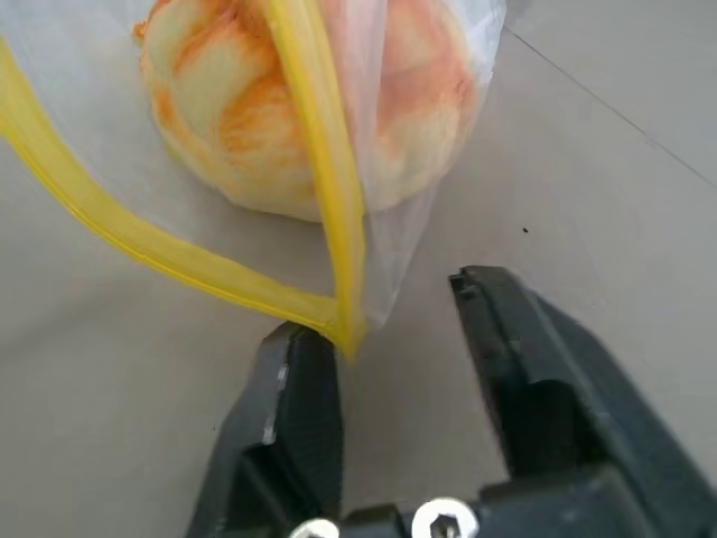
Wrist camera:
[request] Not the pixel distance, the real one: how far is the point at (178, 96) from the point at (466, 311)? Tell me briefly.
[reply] Best guess: 75 millimetres.
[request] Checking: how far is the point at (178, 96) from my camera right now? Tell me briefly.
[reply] Around 95 millimetres.
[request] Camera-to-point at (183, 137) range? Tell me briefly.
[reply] Around 102 millimetres.
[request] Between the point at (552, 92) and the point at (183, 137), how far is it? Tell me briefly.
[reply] 145 millimetres or so.
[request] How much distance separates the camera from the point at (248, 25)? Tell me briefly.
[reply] 78 millimetres.
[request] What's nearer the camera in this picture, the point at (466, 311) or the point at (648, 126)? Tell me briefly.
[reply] Should be the point at (466, 311).
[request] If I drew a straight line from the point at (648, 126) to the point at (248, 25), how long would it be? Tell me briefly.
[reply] approx 161 millimetres
